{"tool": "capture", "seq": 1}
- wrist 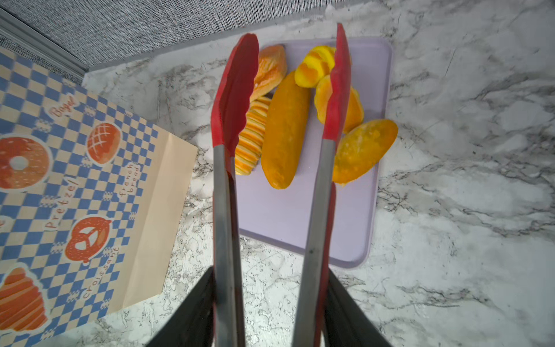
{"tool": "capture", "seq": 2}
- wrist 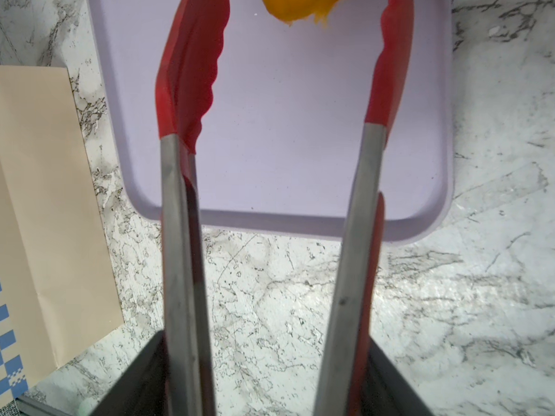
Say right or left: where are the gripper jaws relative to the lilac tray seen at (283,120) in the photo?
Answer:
Left
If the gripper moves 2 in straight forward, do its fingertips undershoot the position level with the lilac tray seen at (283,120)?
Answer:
Yes
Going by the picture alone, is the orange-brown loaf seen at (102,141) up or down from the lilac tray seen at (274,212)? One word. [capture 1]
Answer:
Up
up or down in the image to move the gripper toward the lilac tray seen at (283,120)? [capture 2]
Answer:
Up
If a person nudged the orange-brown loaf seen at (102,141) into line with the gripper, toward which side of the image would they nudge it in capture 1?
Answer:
Right
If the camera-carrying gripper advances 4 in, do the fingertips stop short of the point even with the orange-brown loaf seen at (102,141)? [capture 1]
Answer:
Yes
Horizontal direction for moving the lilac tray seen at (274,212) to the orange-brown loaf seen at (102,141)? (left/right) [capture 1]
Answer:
Left
